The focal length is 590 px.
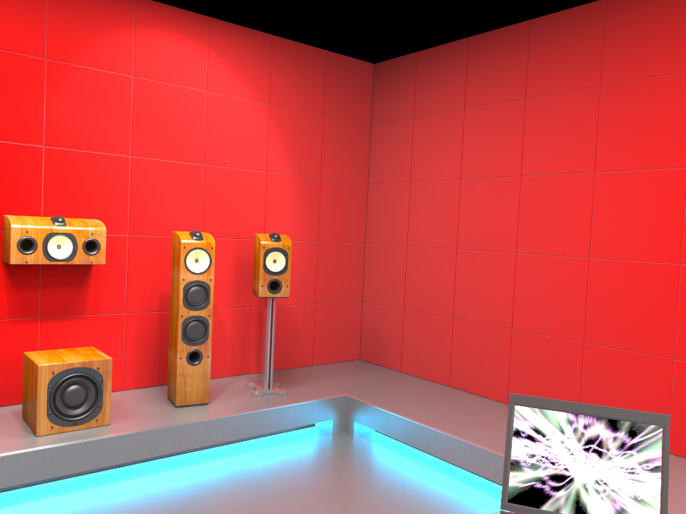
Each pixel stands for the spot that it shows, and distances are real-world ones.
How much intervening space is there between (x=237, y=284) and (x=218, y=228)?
1.42ft

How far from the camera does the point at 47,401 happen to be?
2.97 m

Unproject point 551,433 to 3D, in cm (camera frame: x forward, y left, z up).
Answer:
(136, -48, -40)

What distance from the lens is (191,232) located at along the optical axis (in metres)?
3.55

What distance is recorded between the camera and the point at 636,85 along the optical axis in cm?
328

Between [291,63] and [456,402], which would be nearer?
[456,402]

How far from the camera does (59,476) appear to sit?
2853 millimetres

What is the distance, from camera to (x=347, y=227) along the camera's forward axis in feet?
16.1

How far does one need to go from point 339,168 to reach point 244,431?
226 centimetres

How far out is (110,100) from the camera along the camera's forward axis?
3654mm

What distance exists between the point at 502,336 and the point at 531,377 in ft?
1.07

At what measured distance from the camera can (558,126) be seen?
3.64 metres

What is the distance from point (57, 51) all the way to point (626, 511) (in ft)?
11.8

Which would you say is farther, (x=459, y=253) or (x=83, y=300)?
(x=459, y=253)

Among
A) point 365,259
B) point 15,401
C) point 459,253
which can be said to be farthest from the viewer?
point 365,259

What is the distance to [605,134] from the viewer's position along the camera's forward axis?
11.2 feet

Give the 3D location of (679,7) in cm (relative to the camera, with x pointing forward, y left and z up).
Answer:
(311, -176, 131)

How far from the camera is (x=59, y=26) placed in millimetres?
3451

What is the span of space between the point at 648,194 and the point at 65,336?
136 inches

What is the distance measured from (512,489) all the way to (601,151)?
8.57ft

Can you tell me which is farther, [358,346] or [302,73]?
[358,346]

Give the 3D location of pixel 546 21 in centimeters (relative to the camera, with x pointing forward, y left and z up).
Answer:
(371, -127, 147)

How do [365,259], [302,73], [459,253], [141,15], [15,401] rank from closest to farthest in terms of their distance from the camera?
[15,401], [141,15], [459,253], [302,73], [365,259]
